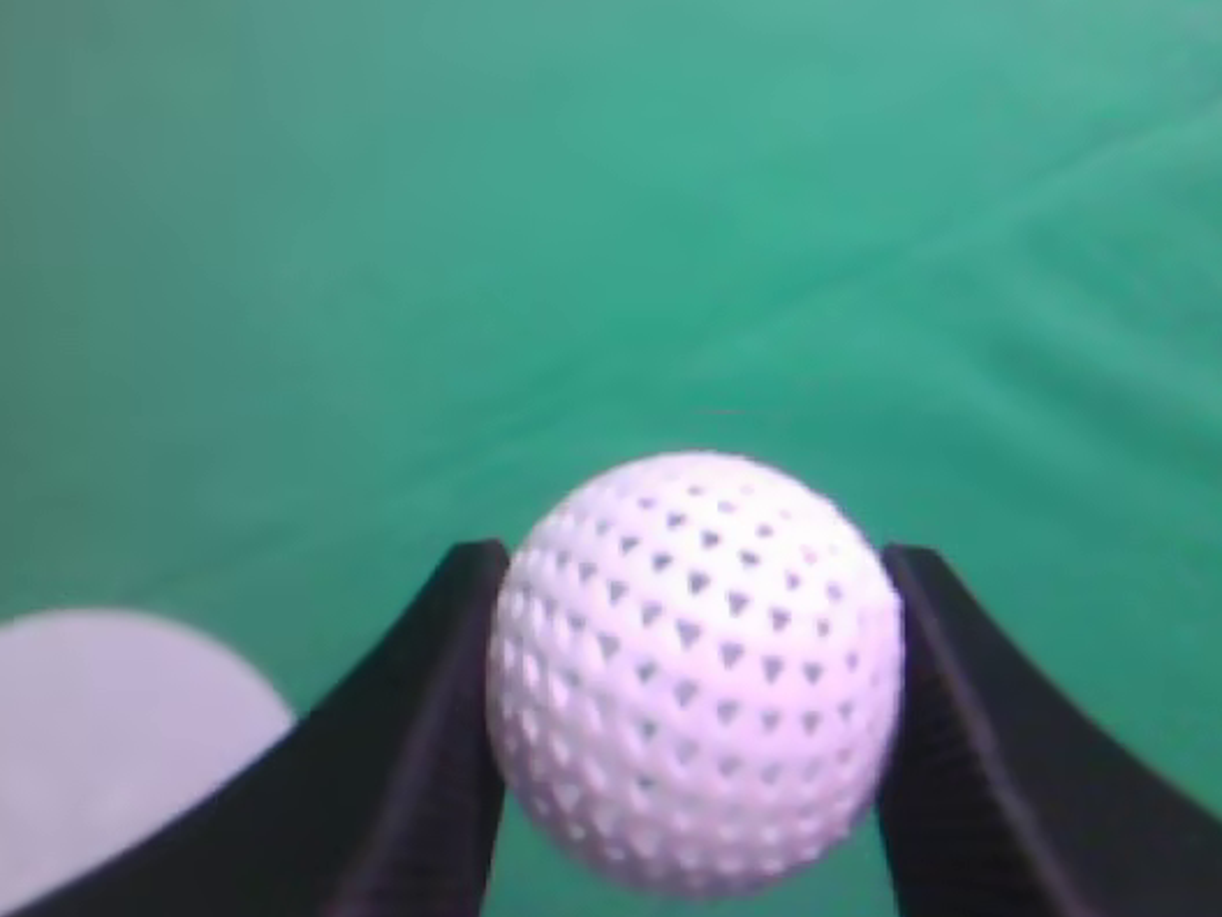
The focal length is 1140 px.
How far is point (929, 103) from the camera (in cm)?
29.5
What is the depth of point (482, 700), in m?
0.096
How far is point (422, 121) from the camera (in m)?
0.302
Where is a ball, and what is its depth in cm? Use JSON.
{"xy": [693, 695], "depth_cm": 9.3}
